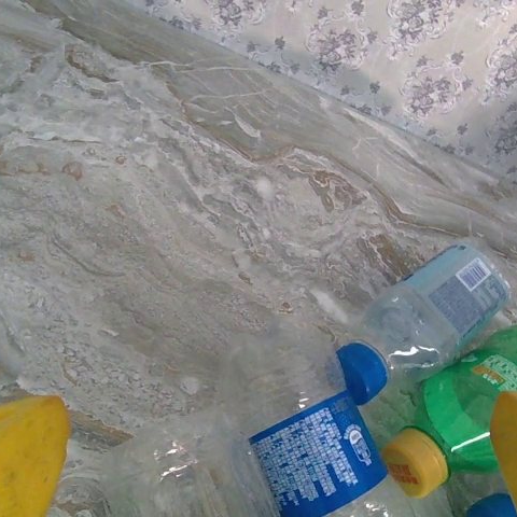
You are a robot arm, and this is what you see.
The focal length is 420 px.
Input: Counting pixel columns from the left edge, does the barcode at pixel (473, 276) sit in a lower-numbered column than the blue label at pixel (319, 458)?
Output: no
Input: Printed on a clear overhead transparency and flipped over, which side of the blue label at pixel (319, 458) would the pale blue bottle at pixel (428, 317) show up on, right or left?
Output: left
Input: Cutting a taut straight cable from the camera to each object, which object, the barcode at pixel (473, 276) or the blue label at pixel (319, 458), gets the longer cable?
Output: the barcode
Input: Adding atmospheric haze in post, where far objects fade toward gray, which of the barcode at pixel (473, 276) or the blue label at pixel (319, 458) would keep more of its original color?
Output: the blue label
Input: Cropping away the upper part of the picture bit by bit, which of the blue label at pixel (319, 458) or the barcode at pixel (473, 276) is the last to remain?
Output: the blue label
